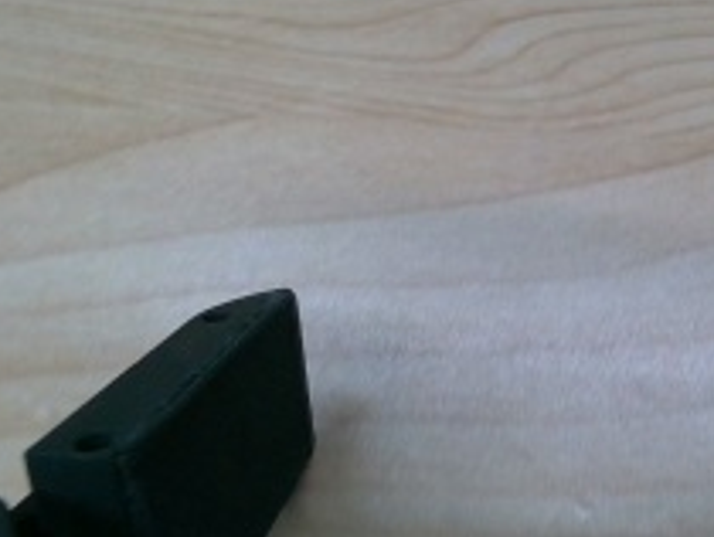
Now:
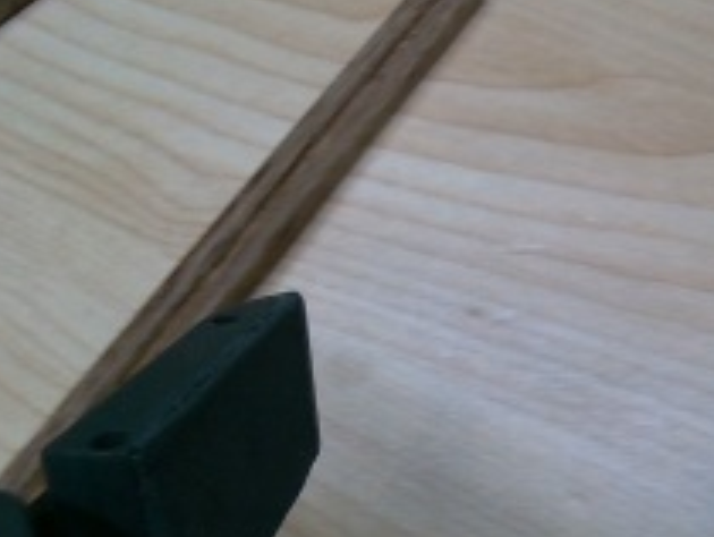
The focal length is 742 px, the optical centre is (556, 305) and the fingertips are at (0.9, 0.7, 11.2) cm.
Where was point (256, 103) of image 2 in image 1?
out of view
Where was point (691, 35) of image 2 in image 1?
[20, 23]
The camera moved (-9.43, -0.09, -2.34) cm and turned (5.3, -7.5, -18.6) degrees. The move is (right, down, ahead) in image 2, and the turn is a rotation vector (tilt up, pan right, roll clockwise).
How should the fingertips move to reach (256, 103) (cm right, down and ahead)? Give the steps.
Match in image 1: out of view, so can't triangulate
Depth by eye: about 15.8 cm
Right of the camera = (x - centre x) * depth / focal length = (256 - 556) * 15.8 / 742 = -6.4 cm
Down from the camera = (y - centre y) * depth / focal length = (103 - 305) * 15.8 / 742 = -4.3 cm
Offset = (right, down, depth) - fingertips = (-6.4, -4.3, 15.8) - (0.9, 0.7, 11.2) = (-7.3, -5.0, 4.6) cm
Would closing now pinch that exact spot? no
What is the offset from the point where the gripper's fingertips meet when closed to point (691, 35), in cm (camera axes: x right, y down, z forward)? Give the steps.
Match in image 1: (20, 23)
Lens distortion: small
Without the rotation = (20, 23) rotated by (-5.3, 7.5, 18.6) degrees = (262, -9)
Parallax in x = 262 - 691 = -429 px
Pixels from centre = 262 - 556 = -294 px
Depth = (focal length * move right - pixels from centre * move ahead) / parallax = (742 * (-9.43) - (-294) * (-2.34)) / (-429) = (-6997.06 - 687.96) / (-429) = -7685.02 / (-429) = 17.9 cm
Right of the camera = (x - centre x) * depth / focal length = (691 - 556) * 17.9 / 742 = 3.3 cm
Down from the camera = (y - centre y) * depth / focal length = (35 - 305) * 17.9 / 742 = -6.5 cm
Offset = (right, down, depth) - fingertips = (3.3, -6.5, 17.9) - (0.9, 0.7, 11.2) = (2.4, -7.2, 6.7) cm
Would closing now pinch that exact spot? no
